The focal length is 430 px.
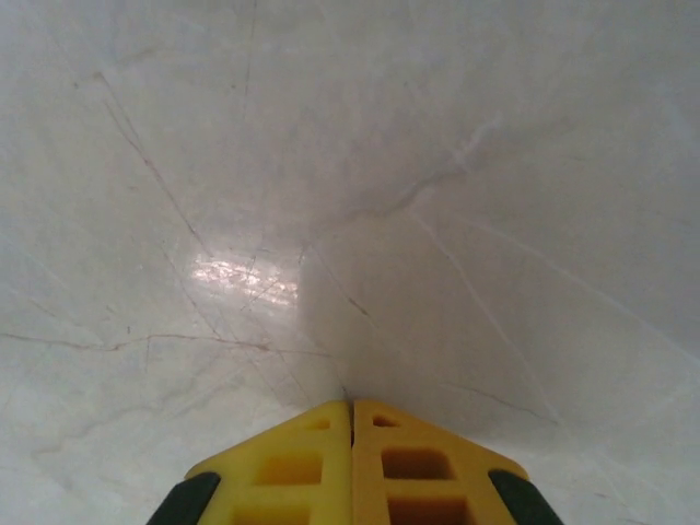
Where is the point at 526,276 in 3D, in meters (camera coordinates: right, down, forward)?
(0.032, 0.002, 0.074)

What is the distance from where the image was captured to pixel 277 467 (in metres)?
0.072

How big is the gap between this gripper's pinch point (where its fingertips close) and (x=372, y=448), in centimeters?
2.4

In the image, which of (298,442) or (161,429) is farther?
(161,429)

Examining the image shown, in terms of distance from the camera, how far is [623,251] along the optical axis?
7.0 centimetres

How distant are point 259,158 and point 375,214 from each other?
0.072 ft

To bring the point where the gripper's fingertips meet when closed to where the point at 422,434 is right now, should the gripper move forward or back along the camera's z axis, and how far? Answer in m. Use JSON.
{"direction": "back", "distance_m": 0.019}

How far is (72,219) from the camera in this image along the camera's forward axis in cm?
8.5

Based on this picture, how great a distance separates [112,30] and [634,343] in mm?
103

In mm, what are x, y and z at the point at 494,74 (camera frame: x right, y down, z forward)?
(22, -27, 62)

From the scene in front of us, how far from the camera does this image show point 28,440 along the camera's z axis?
120 mm

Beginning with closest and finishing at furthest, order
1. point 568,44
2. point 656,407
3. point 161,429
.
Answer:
point 568,44 < point 656,407 < point 161,429

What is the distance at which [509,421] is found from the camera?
89 millimetres

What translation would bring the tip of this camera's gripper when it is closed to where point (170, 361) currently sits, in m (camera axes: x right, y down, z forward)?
(-0.041, -0.013, 0.005)

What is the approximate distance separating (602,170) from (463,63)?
0.087 ft

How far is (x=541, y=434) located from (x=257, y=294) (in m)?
0.066

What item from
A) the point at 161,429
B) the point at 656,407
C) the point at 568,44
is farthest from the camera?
the point at 161,429

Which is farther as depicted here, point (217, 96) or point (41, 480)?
point (41, 480)

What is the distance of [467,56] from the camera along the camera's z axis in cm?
6.1

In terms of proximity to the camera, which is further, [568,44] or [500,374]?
[500,374]

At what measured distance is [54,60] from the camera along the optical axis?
0.071m

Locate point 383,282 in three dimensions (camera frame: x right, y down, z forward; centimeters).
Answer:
(0.7, 0.3, 8.0)

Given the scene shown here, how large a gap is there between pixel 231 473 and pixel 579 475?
75 millimetres

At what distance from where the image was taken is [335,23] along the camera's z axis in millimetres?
62

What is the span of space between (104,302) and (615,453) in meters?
0.113

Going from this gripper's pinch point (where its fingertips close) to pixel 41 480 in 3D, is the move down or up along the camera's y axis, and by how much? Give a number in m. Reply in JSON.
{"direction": "down", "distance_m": 0.030}

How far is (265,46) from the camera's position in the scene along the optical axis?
0.065 metres
